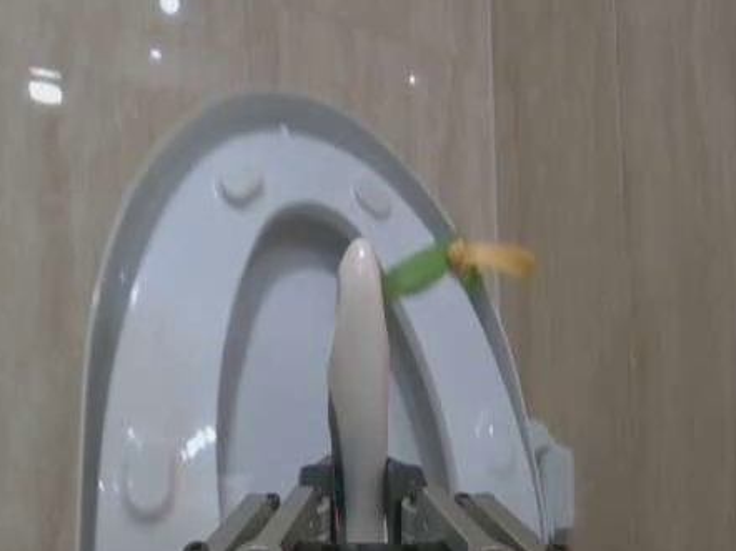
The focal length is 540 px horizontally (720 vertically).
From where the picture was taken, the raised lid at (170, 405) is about 38.5 centimetres away.
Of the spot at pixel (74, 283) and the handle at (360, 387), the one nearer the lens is the handle at (360, 387).
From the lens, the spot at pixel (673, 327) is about 84.0 centimetres away.
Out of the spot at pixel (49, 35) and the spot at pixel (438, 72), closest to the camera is the spot at pixel (49, 35).
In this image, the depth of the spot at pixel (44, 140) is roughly 70.2 centimetres.
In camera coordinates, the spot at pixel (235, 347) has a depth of 47.0 centimetres.
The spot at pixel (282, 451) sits 47.2 centimetres from the camera.
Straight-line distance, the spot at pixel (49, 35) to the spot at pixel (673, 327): 95.9 centimetres.
